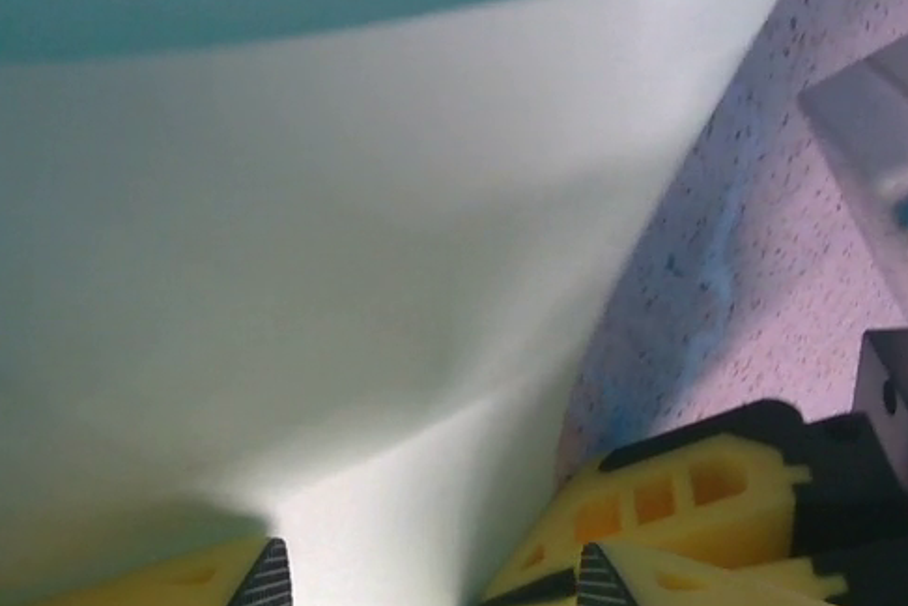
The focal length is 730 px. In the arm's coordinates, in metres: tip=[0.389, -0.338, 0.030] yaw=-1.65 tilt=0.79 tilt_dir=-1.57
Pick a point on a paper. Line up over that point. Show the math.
Paper: at (159, 303)
Going straight down, the gripper lands at: (354, 512)
Error right in the image ≈ -0.024 m
Error up in the image ≈ 0.040 m
Image right, in the arm's axes = (cos(yaw), sin(yaw)) = (cos(-1.65), sin(-1.65)) = (-0.079, -0.997)
Image up, in the arm's axes = (-sin(yaw), cos(yaw)) = (0.997, -0.079)
Move = error right * image right + error up * image up = -0.024 * (-0.079, -0.997) + 0.040 * (0.997, -0.079) = (0.042, 0.021) m
Goal = tip + move = (0.389, -0.338) + (0.042, 0.021) = (0.431, -0.317) m
Distance to move = sqrt(0.042^2 + 0.021^2) = 0.047 m
Lined up to begin with (within 0.02 m)? 0.047 >= 0.02, so no
